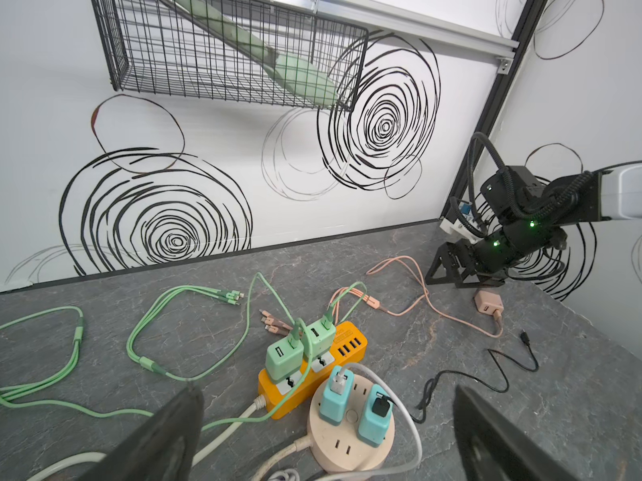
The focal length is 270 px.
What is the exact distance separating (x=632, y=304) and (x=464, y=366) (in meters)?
0.406

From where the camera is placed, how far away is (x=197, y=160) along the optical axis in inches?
19.65

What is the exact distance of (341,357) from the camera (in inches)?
14.50

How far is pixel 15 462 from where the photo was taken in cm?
26.9

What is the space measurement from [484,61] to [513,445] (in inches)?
31.65

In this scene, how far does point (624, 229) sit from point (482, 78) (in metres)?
0.430

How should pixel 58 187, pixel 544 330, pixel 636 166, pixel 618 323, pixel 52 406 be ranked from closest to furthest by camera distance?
pixel 636 166
pixel 52 406
pixel 58 187
pixel 544 330
pixel 618 323

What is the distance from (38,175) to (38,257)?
13.6 centimetres

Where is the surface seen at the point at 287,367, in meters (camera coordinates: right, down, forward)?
(-0.039, 0.141, 0.318)

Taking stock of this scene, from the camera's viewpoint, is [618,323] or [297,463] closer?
[297,463]

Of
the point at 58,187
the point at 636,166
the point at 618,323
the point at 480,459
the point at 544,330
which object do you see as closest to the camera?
the point at 480,459

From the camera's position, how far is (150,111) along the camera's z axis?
436 millimetres

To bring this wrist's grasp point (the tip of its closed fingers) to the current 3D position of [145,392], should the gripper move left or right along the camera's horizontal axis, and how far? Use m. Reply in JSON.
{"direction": "left", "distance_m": 0.217}

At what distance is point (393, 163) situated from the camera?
68.4 centimetres

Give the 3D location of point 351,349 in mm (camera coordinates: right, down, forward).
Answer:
(44, 146, 381)

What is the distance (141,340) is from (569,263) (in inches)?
33.61

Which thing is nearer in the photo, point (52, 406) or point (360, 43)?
point (52, 406)

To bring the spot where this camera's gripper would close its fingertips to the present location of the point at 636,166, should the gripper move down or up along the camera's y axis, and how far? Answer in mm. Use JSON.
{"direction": "up", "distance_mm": 130}

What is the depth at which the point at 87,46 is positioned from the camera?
0.371 meters

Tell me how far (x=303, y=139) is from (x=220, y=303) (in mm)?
339

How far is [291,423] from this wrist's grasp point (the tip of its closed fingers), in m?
0.281

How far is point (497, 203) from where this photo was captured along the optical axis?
436mm

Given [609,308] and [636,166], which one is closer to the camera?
[636,166]

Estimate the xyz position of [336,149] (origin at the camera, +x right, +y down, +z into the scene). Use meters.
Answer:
(0.035, -0.189, 0.600)

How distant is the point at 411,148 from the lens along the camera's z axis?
0.682 meters

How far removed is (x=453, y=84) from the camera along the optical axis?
636 millimetres

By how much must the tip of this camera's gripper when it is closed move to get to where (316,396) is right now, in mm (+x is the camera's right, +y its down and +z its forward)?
(-7, 125, 231)
